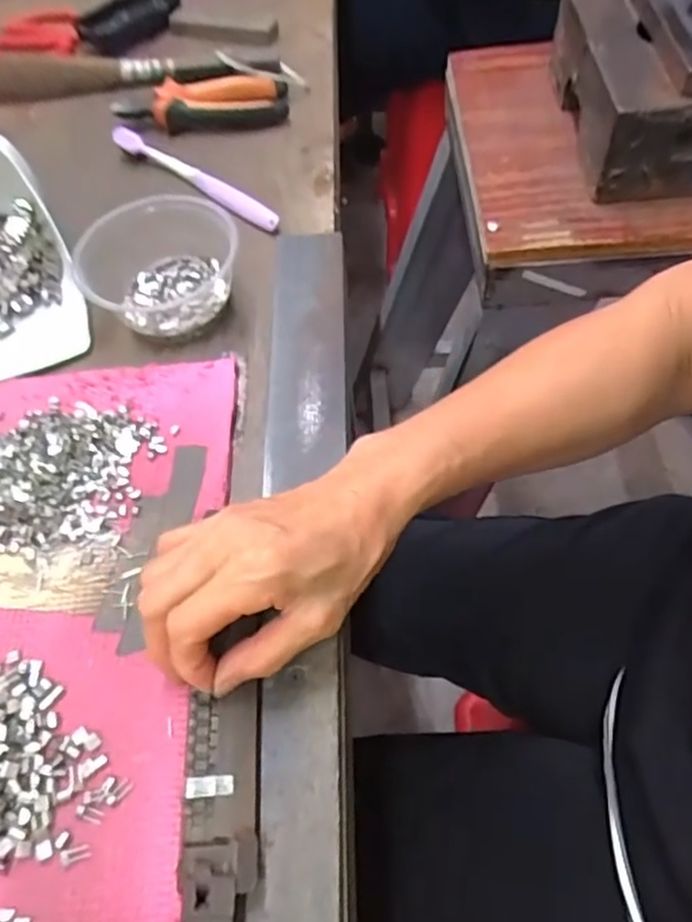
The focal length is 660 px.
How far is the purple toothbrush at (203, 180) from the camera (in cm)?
53.8
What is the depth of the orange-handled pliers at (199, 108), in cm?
59.3
